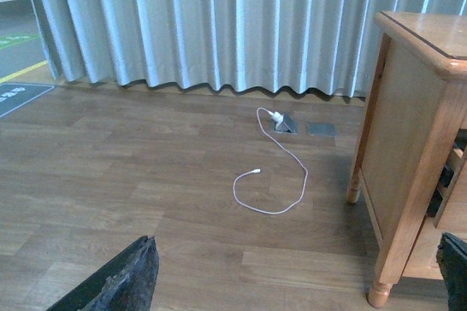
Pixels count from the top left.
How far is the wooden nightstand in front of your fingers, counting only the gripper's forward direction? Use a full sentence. Along the gripper's pointing direction, the wooden nightstand lies ahead of the fingertips by 340 mm.
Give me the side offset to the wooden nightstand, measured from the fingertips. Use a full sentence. The sideways correction needed to align the end effector with the wooden nightstand is 226 mm to the right.
